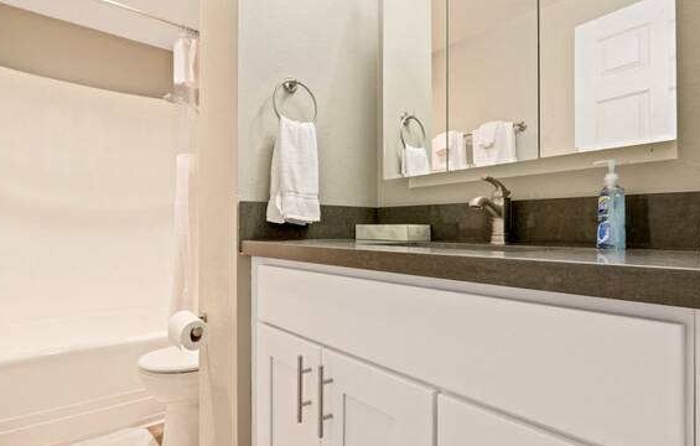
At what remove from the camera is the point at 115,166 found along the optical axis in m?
2.85

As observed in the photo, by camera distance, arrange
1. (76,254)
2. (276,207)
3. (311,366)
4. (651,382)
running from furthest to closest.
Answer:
(76,254) → (276,207) → (311,366) → (651,382)

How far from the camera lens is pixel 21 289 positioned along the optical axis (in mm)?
2463

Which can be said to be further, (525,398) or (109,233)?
(109,233)

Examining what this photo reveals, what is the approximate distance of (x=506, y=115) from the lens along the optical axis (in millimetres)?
1266

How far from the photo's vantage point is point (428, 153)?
1.49 metres

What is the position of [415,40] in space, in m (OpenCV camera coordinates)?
(0.24, -0.68, 1.53)

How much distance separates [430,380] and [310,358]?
0.38 meters

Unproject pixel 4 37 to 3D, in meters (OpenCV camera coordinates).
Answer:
(-2.10, -1.12, 2.41)

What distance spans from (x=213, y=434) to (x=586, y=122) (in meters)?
1.54

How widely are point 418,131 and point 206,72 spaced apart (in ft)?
2.72

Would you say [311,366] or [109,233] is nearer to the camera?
[311,366]

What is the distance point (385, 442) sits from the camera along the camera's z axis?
0.83 metres

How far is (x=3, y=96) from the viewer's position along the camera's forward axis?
238 centimetres

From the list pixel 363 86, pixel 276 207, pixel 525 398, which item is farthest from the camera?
pixel 363 86

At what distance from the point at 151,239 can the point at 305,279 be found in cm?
238

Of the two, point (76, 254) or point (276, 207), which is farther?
point (76, 254)

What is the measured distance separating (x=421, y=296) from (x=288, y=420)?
2.00 ft

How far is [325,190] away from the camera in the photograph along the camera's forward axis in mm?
1556

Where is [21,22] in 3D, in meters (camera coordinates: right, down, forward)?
(-2.04, -1.24, 2.47)

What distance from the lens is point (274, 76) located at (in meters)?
1.41

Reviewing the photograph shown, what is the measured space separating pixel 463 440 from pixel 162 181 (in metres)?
2.95

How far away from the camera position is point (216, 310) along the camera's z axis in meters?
1.45
